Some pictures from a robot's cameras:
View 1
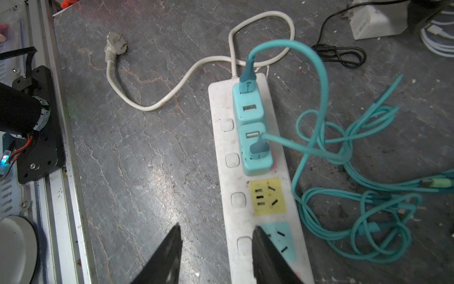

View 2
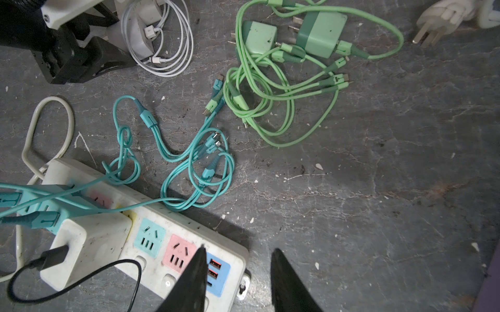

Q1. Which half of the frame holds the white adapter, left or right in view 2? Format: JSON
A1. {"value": "left"}

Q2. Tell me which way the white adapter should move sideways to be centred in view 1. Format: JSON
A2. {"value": "left"}

